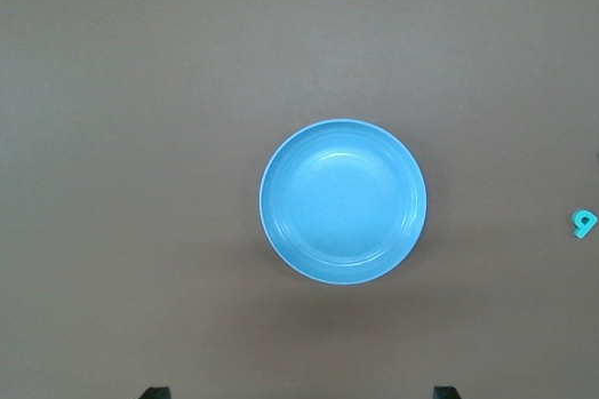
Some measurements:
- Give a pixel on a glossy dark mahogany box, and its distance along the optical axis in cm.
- I can't see the glossy dark mahogany box here.
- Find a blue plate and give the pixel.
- (344, 201)
